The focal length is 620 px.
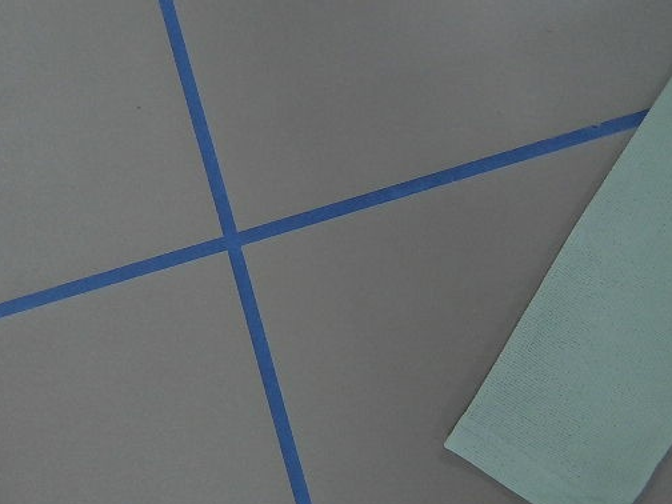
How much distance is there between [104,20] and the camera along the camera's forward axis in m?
0.46

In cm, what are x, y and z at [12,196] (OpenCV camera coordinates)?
(-22.9, -3.9, 44.7)

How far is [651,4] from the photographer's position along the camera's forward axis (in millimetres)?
431

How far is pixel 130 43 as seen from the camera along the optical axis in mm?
455

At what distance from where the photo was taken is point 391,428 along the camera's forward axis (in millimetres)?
409

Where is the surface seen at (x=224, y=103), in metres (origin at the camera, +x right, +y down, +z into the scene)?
(-0.079, -0.106, 0.444)

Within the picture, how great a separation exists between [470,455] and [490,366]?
0.194ft

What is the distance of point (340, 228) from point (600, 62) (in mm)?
217

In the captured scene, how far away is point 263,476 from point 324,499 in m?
0.04

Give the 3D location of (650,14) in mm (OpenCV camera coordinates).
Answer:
(222, -169, 430)

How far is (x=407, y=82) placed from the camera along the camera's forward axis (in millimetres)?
437

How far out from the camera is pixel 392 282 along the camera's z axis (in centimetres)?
42.1

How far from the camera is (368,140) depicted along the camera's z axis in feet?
1.42

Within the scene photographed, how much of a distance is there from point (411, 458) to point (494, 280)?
0.13 meters

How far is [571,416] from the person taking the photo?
0.40 metres

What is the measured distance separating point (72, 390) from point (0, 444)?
6.0cm

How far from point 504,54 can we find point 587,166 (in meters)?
0.10

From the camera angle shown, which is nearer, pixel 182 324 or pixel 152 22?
pixel 182 324

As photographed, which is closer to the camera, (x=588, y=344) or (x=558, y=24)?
(x=588, y=344)

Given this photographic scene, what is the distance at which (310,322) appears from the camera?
422 millimetres
